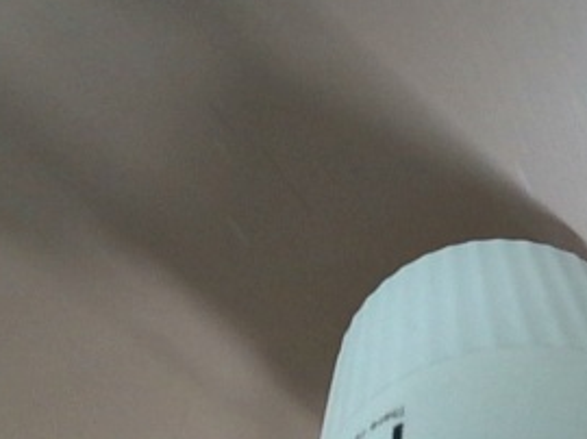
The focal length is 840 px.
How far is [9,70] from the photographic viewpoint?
0.735 feet

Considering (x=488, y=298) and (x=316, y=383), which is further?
(x=316, y=383)

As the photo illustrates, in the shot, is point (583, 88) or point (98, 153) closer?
point (583, 88)

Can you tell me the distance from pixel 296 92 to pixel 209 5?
2.9cm

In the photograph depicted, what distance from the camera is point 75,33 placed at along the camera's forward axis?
0.711 feet

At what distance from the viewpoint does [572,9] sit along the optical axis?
188mm

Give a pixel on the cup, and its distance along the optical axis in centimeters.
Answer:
(533, 409), 11.7 centimeters

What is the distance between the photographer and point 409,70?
0.20 m

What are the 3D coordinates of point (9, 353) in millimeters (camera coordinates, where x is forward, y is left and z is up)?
(251, 82, -39)

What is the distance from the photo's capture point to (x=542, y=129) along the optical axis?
19.8cm

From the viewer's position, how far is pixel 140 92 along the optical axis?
0.715 ft

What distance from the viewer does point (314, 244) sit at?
22.0 centimetres

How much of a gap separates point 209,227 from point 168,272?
0.02m

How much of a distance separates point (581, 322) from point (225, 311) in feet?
0.37

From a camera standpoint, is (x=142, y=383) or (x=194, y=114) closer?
(x=194, y=114)

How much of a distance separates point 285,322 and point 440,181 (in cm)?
5.8

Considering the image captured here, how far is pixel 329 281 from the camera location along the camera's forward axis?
0.22 m

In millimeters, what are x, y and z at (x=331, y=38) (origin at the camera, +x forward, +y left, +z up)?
(203, -9, 43)
